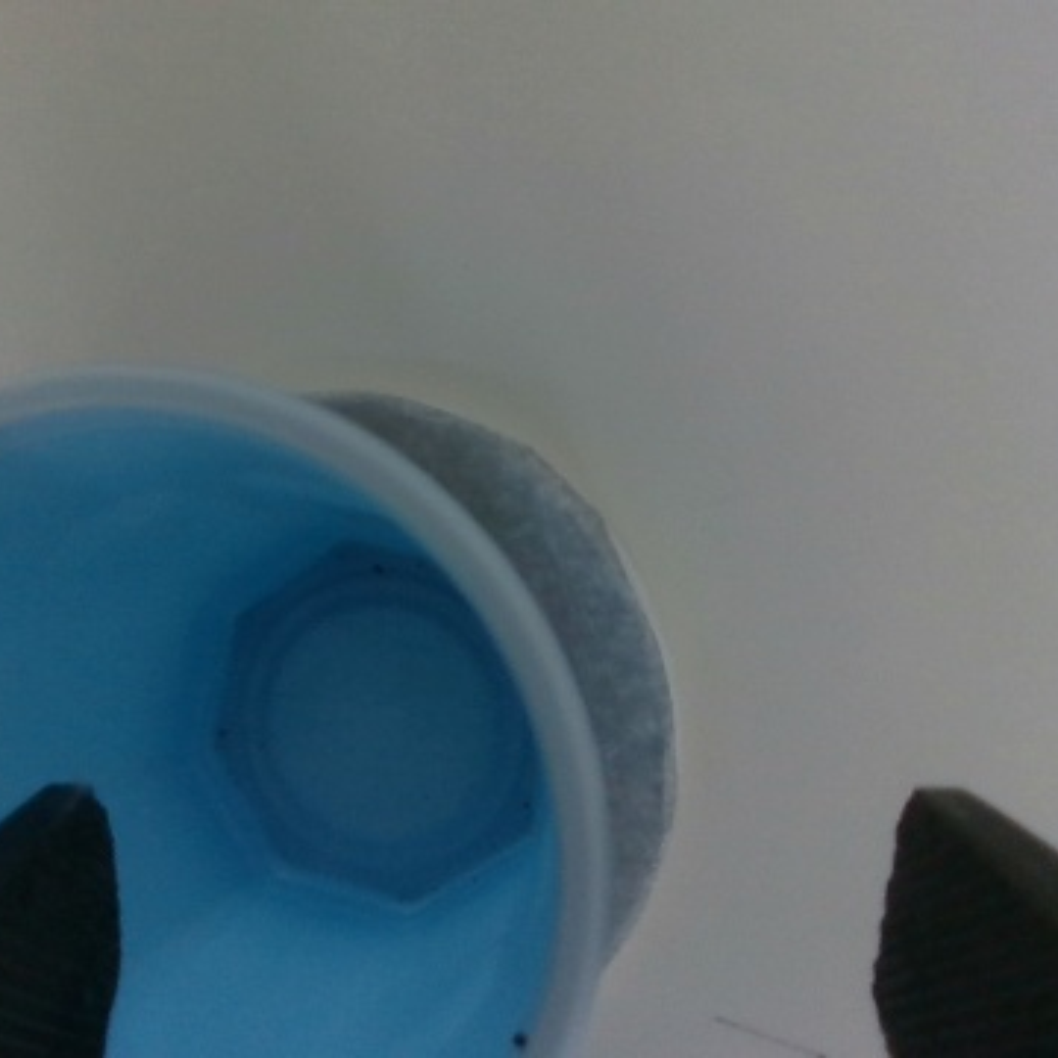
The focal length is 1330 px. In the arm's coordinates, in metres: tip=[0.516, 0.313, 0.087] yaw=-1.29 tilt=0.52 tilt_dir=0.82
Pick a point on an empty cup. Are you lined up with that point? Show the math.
Empty cup: pixel (166, 739)
Spot straight below the gripper: (572, 825)
Error right in the image: about -0.054 m
Error up in the image: about 0.009 m
Image right, in the arm's axes = (cos(yaw), sin(yaw)) = (cos(-1.29), sin(-1.29)) = (0.277, -0.961)
Image up, in the arm's axes = (-sin(yaw), cos(yaw)) = (0.961, 0.277)
Move = error right * image right + error up * image up = -0.054 * (0.277, -0.961) + 0.009 * (0.961, 0.277) = (-0.006, 0.054) m
New position = tip + move = (0.516, 0.313) + (-0.006, 0.054) = (0.510, 0.367) m
Distance to move = sqrt((-0.006)^2 + 0.054^2) = 0.054 m
Lined up (within 0.02 m)? 0.054 >= 0.02, so no
